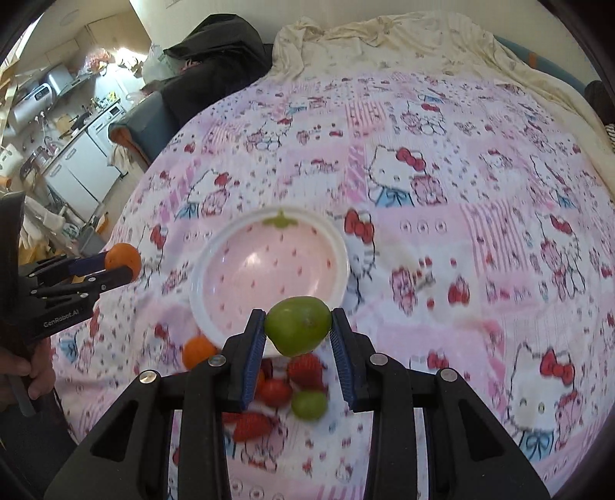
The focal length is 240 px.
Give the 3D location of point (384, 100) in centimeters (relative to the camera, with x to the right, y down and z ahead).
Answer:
(19.5, -34.9, 42.4)

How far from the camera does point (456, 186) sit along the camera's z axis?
26.4 cm

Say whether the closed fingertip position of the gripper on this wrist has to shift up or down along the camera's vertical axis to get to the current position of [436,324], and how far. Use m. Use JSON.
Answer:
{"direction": "down", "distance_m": 0.032}

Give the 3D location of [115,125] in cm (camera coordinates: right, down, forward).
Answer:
(-44.5, -31.7, 38.1)

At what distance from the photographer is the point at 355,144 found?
0.37m

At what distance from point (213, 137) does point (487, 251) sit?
569 millimetres

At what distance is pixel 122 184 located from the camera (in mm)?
1981

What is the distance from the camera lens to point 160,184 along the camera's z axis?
428 millimetres

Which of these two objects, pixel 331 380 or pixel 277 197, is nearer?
pixel 331 380

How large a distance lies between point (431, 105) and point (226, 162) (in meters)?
0.47

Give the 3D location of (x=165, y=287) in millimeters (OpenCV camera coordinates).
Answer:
(-202, 49, 321)

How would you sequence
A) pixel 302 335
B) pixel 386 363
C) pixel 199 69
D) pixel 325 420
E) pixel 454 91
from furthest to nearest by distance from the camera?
pixel 199 69 → pixel 454 91 → pixel 325 420 → pixel 302 335 → pixel 386 363

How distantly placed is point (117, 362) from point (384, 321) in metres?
0.38

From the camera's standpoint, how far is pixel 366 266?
26.0 cm

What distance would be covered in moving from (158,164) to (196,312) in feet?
1.24

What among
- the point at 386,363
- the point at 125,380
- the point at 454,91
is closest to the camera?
the point at 386,363

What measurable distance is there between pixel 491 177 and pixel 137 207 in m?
0.65

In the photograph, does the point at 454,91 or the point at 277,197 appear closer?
the point at 277,197

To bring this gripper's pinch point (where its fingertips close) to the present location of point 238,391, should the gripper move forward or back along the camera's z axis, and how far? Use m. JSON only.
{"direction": "back", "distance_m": 0.067}

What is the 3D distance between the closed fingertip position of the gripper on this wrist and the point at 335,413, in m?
0.13

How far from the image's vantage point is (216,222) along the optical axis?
347mm

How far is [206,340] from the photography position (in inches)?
9.14

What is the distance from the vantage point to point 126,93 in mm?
1787

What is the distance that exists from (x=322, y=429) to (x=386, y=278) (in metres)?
0.17

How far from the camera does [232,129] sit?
499mm

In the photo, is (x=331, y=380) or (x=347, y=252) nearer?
(x=331, y=380)

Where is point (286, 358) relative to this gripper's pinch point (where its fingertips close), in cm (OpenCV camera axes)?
(-1.3, 7.1, 10.2)
